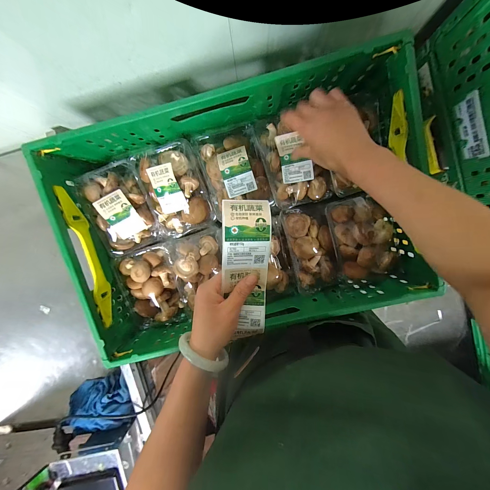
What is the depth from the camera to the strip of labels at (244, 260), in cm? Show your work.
Edges: (246, 199), (246, 336)
Actual size across the line of sight ≈ 18.0 cm
Apparent size = 336 - 199 = 137 px
Focal length ≈ 230 px
Distance from the camera = focal length * actual size / apparent size = 230 * 18.0 / 137 = 30.2 cm
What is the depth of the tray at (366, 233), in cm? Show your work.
Edges: (354, 197), (373, 277)
Actual size across the line of sight ≈ 16.1 cm
Apparent size = sqrt((373 - 354)^2 + (277 - 197)^2) = 82 px
Distance from the camera = focal length * actual size / apparent size = 230 * 16.1 / 82 = 45.2 cm
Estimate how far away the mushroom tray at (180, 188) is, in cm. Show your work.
Edges: (159, 146), (191, 232)
Actual size across the line of sight ≈ 18.0 cm
Apparent size = sqrt((191 - 159)^2 + (232 - 146)^2) = 92 px
Distance from the camera = focal length * actual size / apparent size = 230 * 18.0 / 92 = 45.0 cm
